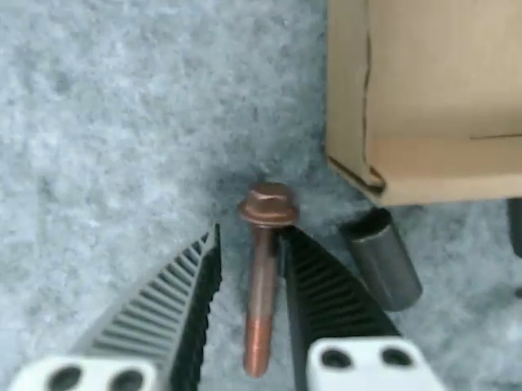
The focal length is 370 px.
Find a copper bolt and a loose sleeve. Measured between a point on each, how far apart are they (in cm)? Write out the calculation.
Copper bolt: at (263, 286), depth ≈ 12.6 cm
Loose sleeve: at (381, 259), depth ≈ 12.3 cm
Difference across the image ≈ 4.0 cm
Depth difference = 12.6 - 12.3 = 0.3 cm
Straight-line distance = √(difference across the image² + depth difference²) = √(4.0² + 0.3²) = 4.0 cm
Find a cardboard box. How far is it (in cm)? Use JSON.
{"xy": [440, 168], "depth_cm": 10.2}
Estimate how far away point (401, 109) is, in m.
0.12
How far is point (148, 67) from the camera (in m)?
0.11
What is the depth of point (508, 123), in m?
0.13
